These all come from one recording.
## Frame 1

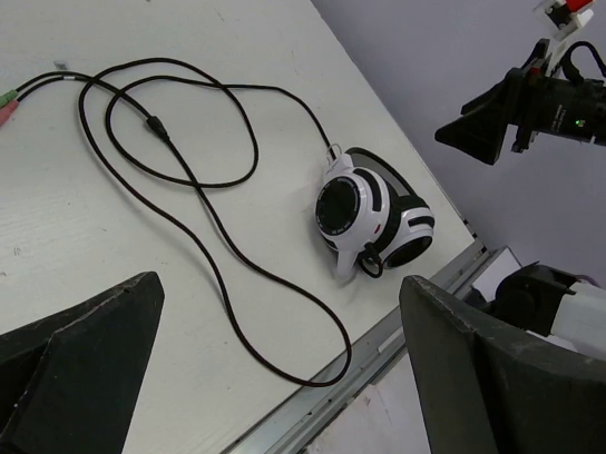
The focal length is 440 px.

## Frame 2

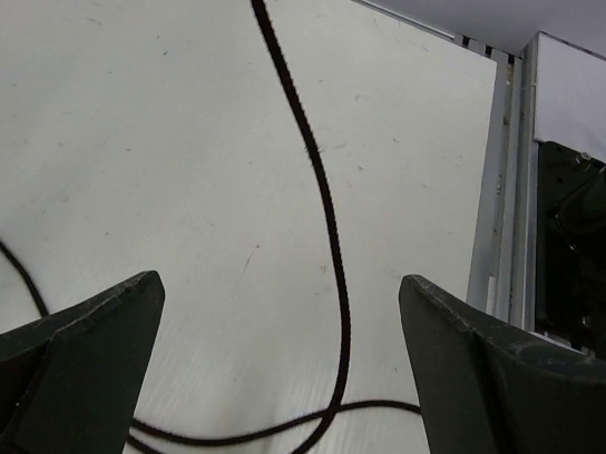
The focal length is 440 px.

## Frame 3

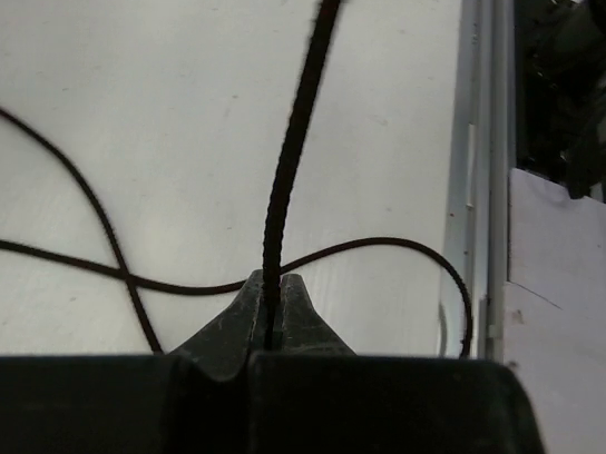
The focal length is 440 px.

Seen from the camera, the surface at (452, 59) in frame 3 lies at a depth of 35 cm.
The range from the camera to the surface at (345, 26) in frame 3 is 33 cm.
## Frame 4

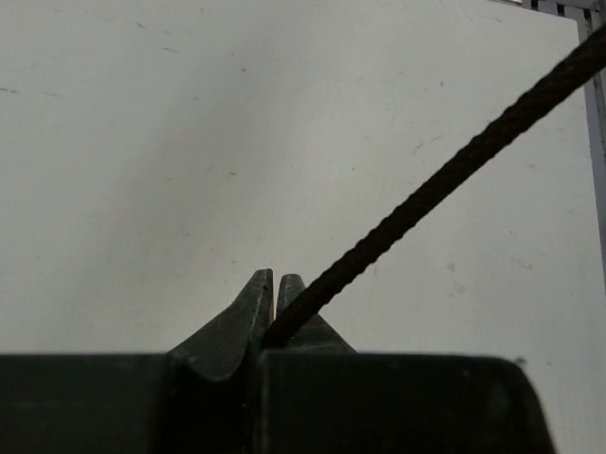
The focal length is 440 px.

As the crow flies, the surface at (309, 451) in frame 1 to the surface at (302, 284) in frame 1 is 16 cm.
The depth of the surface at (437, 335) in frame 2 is 11 cm.
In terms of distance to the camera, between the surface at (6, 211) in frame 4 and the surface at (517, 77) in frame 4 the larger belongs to the surface at (517, 77) in frame 4.
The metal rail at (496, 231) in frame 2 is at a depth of 37 cm.
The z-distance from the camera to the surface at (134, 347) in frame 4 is 25 cm.
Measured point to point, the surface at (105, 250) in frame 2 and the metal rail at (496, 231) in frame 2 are 31 cm apart.
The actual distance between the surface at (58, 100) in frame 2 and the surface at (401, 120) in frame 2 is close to 29 cm.
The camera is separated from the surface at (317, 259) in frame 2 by 31 cm.
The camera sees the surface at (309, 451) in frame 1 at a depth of 37 cm.
